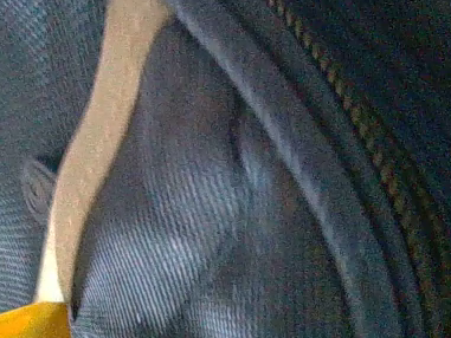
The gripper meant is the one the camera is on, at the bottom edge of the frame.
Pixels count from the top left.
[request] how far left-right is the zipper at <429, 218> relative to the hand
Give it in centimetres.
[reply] 3.4 right
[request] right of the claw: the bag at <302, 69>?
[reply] Yep.
